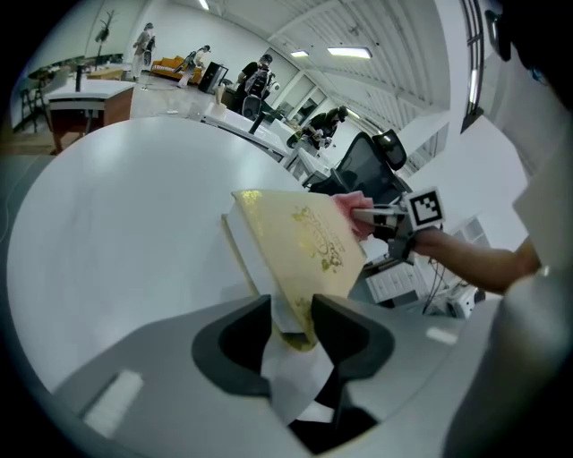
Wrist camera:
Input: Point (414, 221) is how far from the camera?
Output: Close to 19.5 cm.
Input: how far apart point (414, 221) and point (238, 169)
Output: ~33.9 cm
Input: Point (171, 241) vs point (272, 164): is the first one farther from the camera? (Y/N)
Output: N.
